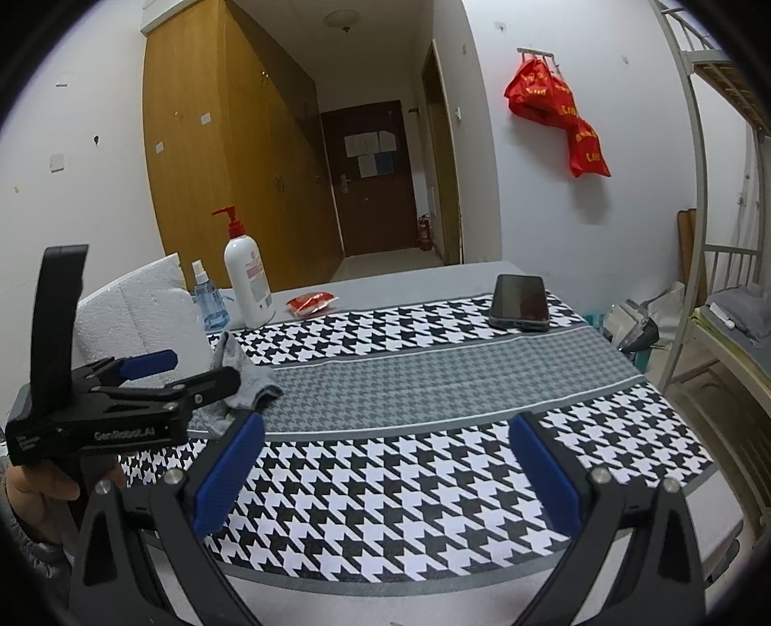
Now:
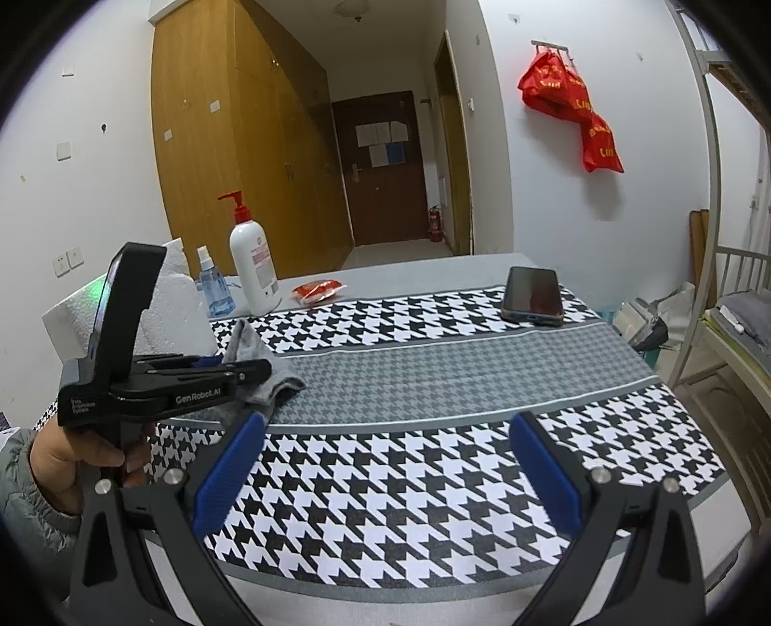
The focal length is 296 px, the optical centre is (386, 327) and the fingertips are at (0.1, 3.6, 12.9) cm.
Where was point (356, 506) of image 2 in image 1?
[355, 506]
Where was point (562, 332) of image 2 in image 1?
[548, 337]
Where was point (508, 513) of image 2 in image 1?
[499, 508]
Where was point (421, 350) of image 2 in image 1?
[412, 358]
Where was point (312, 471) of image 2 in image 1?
[311, 475]
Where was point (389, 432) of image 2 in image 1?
[383, 436]
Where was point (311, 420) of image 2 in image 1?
[308, 427]
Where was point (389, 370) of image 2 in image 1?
[382, 378]
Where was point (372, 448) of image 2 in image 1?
[368, 452]
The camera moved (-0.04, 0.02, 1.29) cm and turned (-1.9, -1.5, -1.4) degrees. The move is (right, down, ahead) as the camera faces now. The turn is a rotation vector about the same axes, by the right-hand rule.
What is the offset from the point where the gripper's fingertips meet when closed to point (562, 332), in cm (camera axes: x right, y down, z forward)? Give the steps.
Match in image 1: (548, 337)
Lens distortion: too large to triangulate
Depth ~ 28.4 cm
Right of the camera ~ 19.4 cm
Down from the camera ~ 0.6 cm
From the fingertips = (right, down, depth) - fingertips = (19.4, 0.6, 28.4) - (0.1, 3.6, 12.9) = (19.3, -3.0, 15.5) cm
Would the fingertips close on that exact spot? no
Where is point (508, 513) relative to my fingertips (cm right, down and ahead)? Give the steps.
Match in image 1: (499, 508)
Lens distortion: too large to triangulate
Depth ~ 13.7 cm
Right of the camera ~ 7.2 cm
Down from the camera ~ 10.8 cm
From the fingertips = (right, down, depth) - fingertips = (7.2, 10.8, 13.7) - (0.1, 3.6, 12.9) = (7.1, 7.2, 0.8) cm
Would the fingertips close on that exact spot? no
